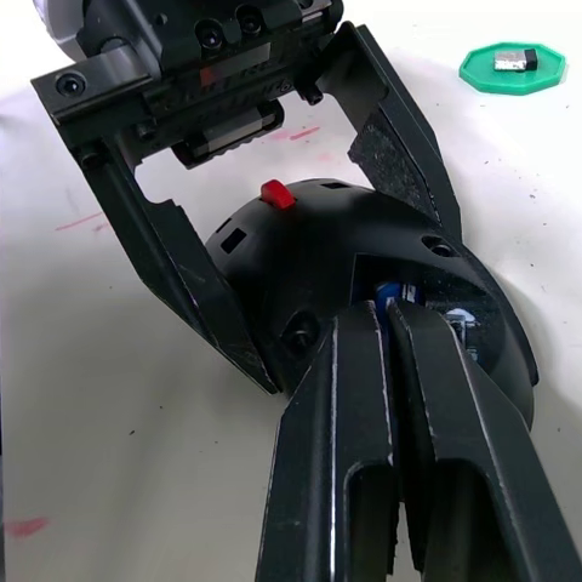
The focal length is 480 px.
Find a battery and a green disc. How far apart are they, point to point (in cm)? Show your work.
Battery: pixel (519, 61), depth: about 20.3 cm
Green disc: pixel (475, 72), depth: about 21.0 cm
Offset in the image plane: about 1.7 cm
Depth offset = 21.0 - 20.3 = 0.7 cm
Distance = sqrt(offset in the image plane^2 + depth offset^2) = sqrt(1.7^2 + 0.7^2) = 1.8 cm
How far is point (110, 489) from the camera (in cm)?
11.9
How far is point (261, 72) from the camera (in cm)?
13.2
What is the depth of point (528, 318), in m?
0.129
